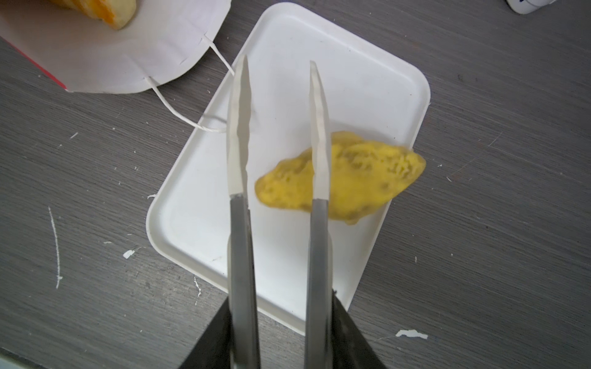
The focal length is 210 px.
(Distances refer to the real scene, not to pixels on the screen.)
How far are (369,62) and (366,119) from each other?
0.071 metres

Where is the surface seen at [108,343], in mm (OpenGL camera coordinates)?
(-172, -145, -203)

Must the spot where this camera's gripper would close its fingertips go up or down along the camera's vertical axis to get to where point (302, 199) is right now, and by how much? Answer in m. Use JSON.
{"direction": "up", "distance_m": 0.039}

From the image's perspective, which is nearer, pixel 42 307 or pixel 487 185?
pixel 42 307

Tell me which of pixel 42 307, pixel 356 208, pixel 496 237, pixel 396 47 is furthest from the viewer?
pixel 396 47

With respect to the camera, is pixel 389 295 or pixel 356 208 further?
pixel 389 295

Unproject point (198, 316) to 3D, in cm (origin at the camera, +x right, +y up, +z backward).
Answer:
(-8.5, -12.4, -21.1)

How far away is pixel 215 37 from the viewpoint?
0.832 ft

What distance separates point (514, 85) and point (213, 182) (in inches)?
15.52

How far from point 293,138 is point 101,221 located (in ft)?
0.729

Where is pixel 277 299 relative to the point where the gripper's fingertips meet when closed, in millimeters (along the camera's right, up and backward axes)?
(-4, -60, -120)

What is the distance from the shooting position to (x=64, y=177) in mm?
224

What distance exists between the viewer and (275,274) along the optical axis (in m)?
0.218

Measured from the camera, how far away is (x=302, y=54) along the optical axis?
0.253m

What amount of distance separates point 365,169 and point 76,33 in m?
0.338

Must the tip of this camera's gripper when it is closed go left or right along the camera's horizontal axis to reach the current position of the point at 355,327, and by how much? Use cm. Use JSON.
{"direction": "right", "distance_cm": 2.6}

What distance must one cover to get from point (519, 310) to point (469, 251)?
3.01 inches

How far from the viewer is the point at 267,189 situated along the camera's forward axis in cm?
19.0

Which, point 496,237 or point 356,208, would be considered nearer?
point 356,208

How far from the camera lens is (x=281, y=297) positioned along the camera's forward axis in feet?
0.705

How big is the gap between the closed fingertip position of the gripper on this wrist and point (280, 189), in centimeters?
10.4

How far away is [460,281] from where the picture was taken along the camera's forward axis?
228 millimetres

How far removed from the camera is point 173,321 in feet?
0.686

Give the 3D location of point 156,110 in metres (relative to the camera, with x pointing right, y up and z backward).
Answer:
(-0.145, 0.082, -0.238)

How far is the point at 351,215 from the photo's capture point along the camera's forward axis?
0.189 metres

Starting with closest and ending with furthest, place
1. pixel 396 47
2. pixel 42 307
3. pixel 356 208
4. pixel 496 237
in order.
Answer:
1. pixel 356 208
2. pixel 42 307
3. pixel 496 237
4. pixel 396 47

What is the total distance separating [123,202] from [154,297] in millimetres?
99
